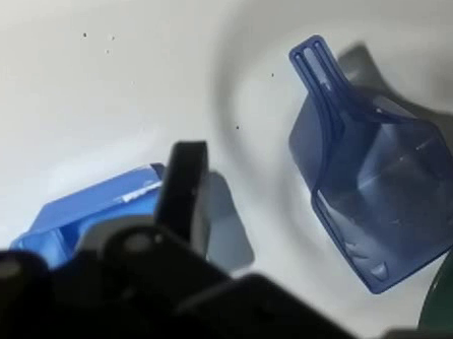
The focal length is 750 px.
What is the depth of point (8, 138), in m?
0.352
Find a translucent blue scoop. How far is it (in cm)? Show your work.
Pixel: (373, 157)
Opposite edges: (308, 188), (419, 119)
Span in pixels = √((419 - 308)² + (188 - 119)²) = 131 px
Actual span ≈ 5.8 cm
Depth = focal length × actual span / span in pixels = 750 × 5.8 / 131 = 33.2 cm
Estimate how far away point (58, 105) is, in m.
0.352
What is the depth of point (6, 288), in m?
0.103
